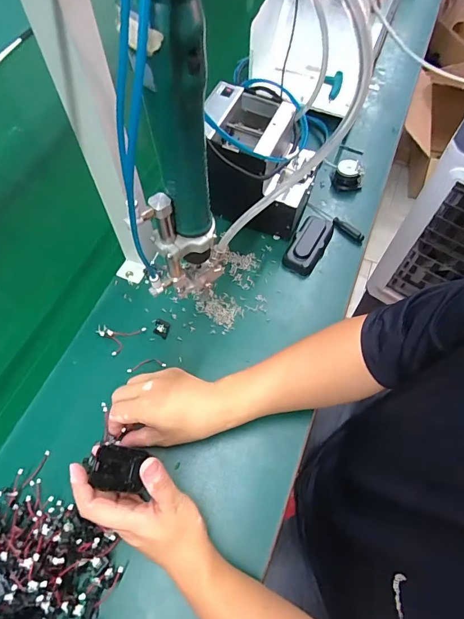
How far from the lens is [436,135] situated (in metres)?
1.622

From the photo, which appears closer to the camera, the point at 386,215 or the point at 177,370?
the point at 177,370

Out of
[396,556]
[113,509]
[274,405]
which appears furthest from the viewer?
[274,405]

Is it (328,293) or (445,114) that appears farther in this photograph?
(445,114)

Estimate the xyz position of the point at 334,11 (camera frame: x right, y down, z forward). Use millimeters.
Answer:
(199, -578, 765)

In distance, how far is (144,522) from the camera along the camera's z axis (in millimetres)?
377

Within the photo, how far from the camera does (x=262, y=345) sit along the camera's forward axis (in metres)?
0.551

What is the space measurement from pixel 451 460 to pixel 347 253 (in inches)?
15.59

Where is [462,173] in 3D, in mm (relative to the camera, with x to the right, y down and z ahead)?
(381, -224, 632)

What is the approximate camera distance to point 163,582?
0.411 m

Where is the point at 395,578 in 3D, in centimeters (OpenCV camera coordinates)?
(13.1, 21.5, 29.6)

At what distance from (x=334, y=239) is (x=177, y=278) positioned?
348 millimetres

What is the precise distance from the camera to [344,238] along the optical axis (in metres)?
0.627

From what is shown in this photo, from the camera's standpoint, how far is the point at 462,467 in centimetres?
26.4

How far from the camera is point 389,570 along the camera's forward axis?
303mm

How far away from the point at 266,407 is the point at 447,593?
24.4cm

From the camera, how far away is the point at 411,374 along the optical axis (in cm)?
40.9

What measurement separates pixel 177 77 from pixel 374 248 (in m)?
1.431

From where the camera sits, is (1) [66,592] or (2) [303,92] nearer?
(1) [66,592]

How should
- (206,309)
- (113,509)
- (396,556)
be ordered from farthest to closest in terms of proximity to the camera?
(206,309) → (113,509) → (396,556)

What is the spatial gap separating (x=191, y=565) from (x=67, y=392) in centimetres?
27.5

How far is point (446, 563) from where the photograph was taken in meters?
0.247
